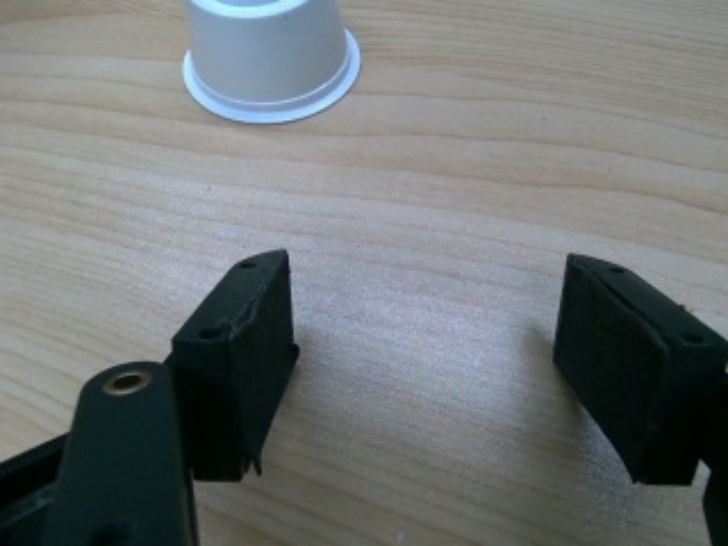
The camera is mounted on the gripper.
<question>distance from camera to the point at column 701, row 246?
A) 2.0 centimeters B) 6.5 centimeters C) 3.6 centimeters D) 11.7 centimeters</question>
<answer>D</answer>
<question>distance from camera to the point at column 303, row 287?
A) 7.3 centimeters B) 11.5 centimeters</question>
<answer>B</answer>
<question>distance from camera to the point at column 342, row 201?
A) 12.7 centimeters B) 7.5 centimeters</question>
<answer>A</answer>
